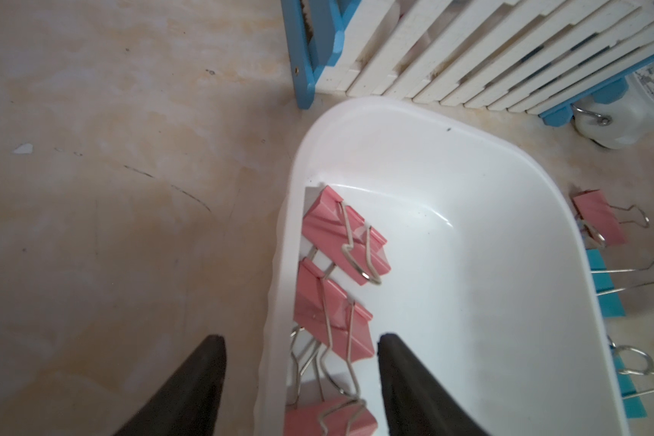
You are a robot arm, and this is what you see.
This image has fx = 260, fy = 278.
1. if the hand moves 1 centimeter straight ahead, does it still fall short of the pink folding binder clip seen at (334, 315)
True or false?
true
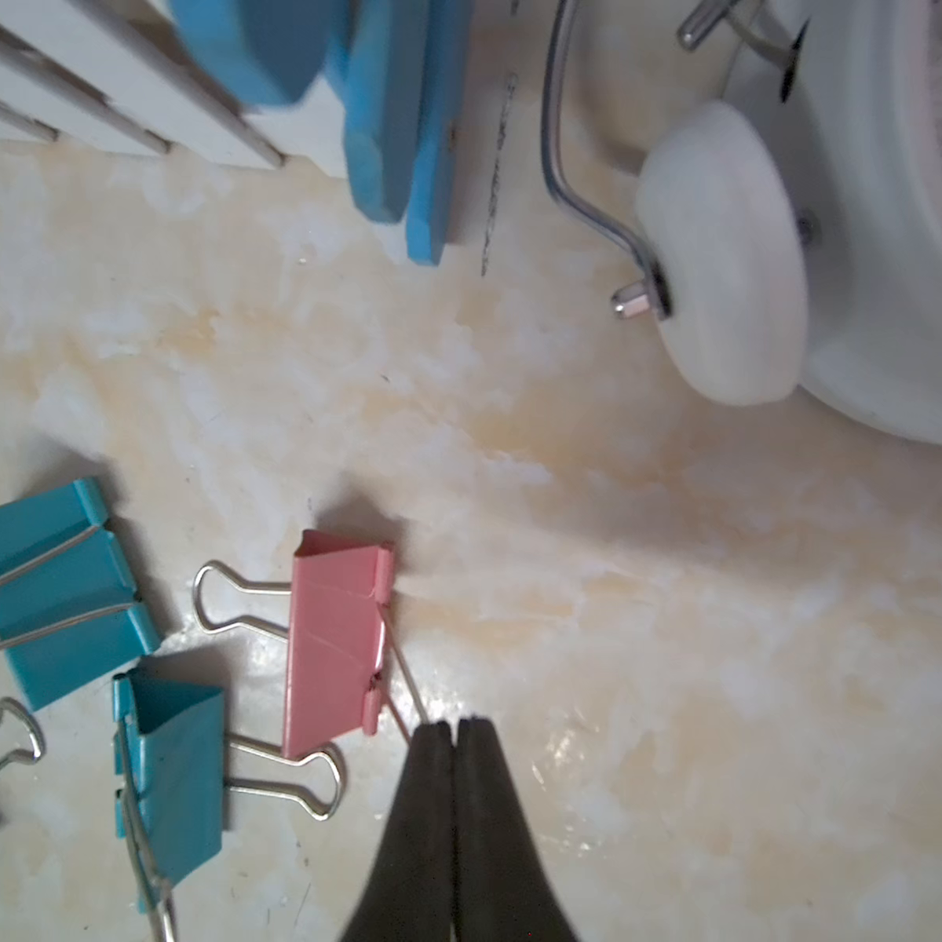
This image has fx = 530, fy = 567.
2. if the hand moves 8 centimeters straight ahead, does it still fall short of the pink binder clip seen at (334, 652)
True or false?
false
